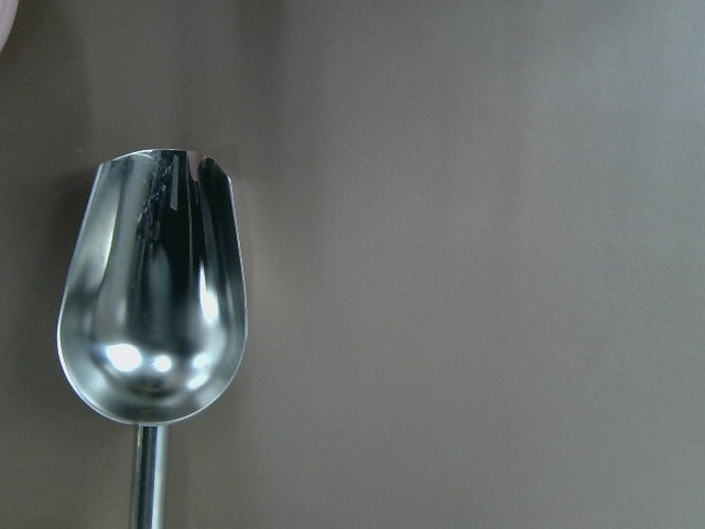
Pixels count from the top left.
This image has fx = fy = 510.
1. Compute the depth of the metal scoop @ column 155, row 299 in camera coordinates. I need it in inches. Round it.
11
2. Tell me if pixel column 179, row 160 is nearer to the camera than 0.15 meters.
no
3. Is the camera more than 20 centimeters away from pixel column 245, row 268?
yes
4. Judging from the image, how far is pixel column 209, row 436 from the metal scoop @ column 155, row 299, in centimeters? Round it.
10
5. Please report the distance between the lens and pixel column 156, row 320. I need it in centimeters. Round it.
27
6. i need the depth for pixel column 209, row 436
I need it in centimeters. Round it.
32
